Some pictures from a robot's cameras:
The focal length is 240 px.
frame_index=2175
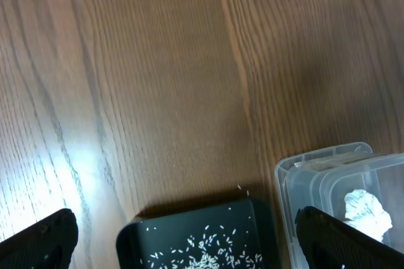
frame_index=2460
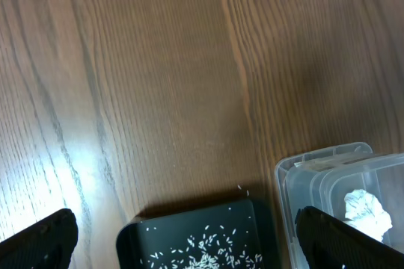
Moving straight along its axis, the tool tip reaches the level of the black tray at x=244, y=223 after 17.1 cm.
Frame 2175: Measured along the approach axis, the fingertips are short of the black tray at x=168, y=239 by 15.6 cm.
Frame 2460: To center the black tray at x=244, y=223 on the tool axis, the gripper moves 8.0 cm to the right and 18.0 cm down.
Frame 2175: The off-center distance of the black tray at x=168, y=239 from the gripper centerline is 2.2 cm to the left.
